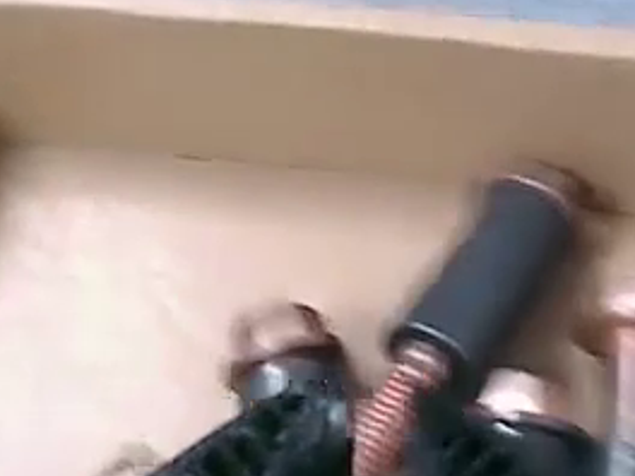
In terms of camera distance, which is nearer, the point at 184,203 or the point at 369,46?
the point at 369,46

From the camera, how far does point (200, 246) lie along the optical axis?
0.203m

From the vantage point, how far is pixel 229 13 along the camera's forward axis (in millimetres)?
178

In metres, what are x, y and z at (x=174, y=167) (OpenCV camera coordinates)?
(-0.027, -0.014, 0.211)

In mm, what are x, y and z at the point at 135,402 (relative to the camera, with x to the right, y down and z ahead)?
(-31, 28, 192)

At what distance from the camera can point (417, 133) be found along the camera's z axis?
19.0 cm

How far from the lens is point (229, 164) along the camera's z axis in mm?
210

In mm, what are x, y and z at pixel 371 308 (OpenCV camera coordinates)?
(10, 12, 191)

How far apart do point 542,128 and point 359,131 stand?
0.033 metres

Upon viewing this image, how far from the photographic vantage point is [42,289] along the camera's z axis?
0.672 ft

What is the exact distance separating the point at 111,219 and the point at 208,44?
1.68 inches

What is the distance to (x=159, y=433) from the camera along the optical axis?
0.617 ft

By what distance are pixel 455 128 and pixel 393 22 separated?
0.081 feet

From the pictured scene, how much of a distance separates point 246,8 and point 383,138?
34 millimetres

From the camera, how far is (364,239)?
19.7 cm

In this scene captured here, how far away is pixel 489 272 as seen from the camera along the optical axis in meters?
0.171

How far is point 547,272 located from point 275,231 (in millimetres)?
52

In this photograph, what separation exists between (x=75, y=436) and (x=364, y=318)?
0.173 ft

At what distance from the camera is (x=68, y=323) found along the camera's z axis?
0.201m

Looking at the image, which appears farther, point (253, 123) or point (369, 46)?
point (253, 123)
